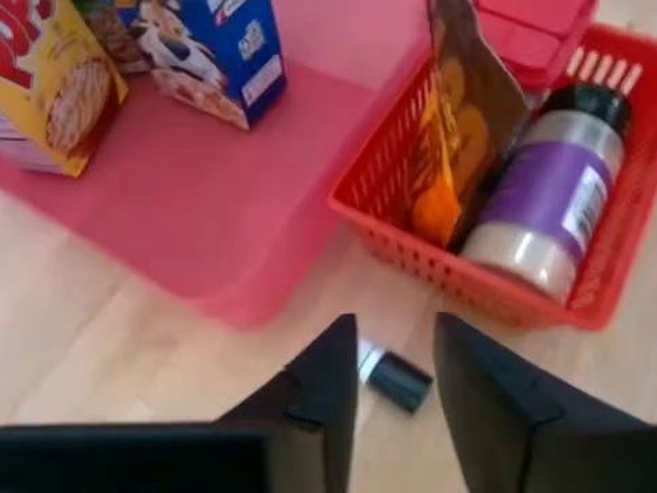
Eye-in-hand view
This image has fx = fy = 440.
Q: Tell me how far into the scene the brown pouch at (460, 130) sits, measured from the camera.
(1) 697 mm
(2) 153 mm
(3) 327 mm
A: 2
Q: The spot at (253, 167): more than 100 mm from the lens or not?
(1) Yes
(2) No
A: 1
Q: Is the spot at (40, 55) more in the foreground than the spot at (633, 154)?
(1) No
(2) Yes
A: 1
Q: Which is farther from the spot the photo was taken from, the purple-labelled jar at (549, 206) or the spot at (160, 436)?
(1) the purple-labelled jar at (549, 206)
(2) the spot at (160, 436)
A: 1
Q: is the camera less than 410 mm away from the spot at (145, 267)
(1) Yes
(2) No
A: 1
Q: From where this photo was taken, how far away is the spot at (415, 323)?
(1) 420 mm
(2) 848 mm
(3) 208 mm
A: 3
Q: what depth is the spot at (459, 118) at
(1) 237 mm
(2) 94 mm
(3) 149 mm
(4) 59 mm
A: 3
